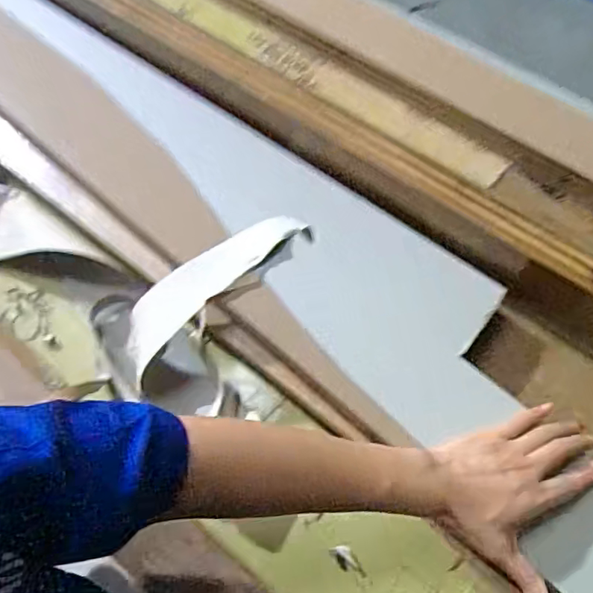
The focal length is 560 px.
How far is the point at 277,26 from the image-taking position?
856 mm

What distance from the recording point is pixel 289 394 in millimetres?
593

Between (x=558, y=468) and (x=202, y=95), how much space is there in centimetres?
60.7

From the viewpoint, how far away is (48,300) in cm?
67.7

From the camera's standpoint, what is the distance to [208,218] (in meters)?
0.843

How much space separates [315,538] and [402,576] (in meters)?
0.091

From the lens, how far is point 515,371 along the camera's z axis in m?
0.640

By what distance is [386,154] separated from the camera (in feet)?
2.024

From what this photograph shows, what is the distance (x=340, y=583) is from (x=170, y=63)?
658mm

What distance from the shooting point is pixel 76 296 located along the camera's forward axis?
0.678 m

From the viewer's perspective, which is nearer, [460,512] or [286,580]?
[460,512]

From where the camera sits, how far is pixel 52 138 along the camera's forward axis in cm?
89.0

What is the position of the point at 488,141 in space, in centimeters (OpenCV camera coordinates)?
(25.7, -20.8, 73.8)

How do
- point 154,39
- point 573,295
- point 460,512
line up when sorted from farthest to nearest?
point 154,39 → point 573,295 → point 460,512

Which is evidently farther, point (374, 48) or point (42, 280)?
point (374, 48)

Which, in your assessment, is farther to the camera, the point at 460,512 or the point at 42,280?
the point at 42,280

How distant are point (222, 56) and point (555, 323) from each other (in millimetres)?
515

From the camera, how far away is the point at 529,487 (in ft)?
1.469

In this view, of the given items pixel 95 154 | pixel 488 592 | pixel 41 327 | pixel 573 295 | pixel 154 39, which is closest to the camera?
pixel 488 592

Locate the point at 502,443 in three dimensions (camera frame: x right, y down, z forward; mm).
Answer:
(176, 126, 471)

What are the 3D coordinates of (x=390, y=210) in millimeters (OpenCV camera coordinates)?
(114, -104, 672)

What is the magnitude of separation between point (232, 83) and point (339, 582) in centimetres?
58.8

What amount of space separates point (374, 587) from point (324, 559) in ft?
0.176
